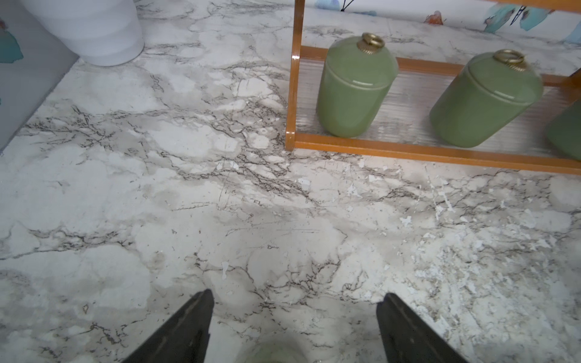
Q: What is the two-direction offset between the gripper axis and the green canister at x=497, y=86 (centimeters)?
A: Right 20.2 centimeters and up 7.9 centimeters.
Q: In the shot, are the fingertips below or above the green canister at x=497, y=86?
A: Below.
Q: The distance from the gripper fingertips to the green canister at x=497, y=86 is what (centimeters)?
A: ~26.9 centimeters.
